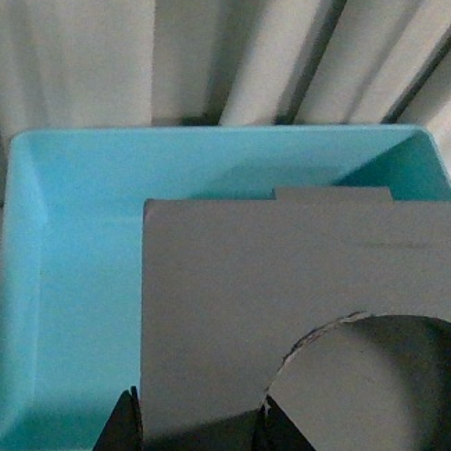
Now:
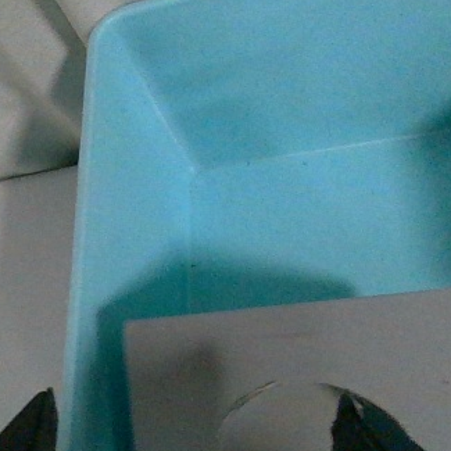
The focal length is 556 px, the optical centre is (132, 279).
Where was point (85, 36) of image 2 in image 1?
[8, 138]
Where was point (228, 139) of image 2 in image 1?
[66, 205]
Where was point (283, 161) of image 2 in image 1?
[94, 222]
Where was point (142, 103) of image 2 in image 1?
[29, 176]
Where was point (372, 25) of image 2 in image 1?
[140, 161]
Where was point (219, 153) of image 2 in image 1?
[60, 212]
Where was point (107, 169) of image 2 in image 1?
[17, 202]
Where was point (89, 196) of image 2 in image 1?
[12, 211]
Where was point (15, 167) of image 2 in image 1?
out of view
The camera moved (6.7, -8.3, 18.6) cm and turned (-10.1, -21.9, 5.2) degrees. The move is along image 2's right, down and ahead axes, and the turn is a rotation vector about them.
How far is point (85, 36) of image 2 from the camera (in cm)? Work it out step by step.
Same point in image 1: (8, 138)
Lens distortion: small
With the camera's turn undone = (8, 138) rotated by (10.1, 21.9, -5.2) degrees = (205, 33)
Parallax in x = 205 − 85 = 120 px
Pixels from centre = 205 − 132 = 73 px
Depth = (focal length × move right − pixels from centre × move ahead) / parallax = (556 × 6.7 − 73 × 18.6) / 120 = (3725.2 − 1357.8) / 120 = 2367.4 / 120 = 19.7 cm
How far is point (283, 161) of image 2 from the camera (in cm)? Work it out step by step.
Same point in image 1: (94, 222)
Lens distortion: small
With the camera's turn undone = (94, 222) rotated by (10.1, 21.9, -5.2) degrees = (305, 107)
Parallax in y = 107 − 161 = -54 px
Pixels from centre = 107 − 279 = -172 px
Depth = (focal length × move down − pixels from centre × move ahead) / parallax = (556 × (-8.3) − (-172) × 18.6) / (-54) = (-4614.8 − (-3199.2)) / (-54) = -1415.6 / (-54) = 26.2 cm
